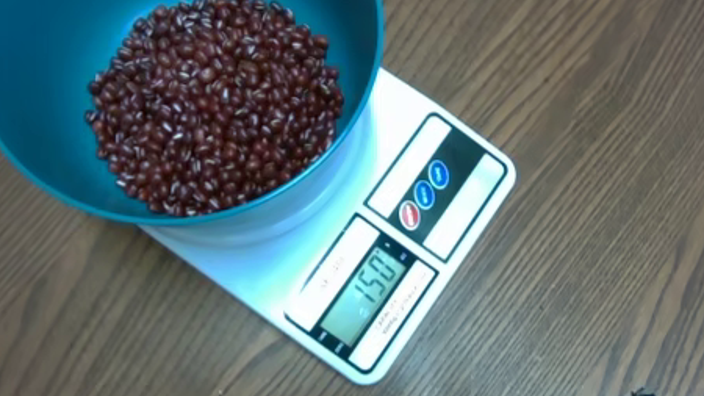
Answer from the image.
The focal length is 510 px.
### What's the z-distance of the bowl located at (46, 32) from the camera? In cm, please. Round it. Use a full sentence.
Relative to the camera, the bowl located at (46, 32) sits at a depth of 23 cm.

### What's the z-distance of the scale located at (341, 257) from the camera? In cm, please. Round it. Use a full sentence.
Relative to the camera, the scale located at (341, 257) sits at a depth of 27 cm.

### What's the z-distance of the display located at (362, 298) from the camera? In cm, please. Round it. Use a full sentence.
Relative to the camera, the display located at (362, 298) sits at a depth of 27 cm.

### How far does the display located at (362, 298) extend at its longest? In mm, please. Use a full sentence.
The estimate for the length of the display located at (362, 298) is 50 mm.

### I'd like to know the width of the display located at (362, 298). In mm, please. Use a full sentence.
For the display located at (362, 298), the width is 21 mm.

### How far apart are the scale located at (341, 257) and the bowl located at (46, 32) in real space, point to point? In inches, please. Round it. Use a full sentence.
distance from the scale located at (341, 257) to the bowl located at (46, 32) is roughly 7 in

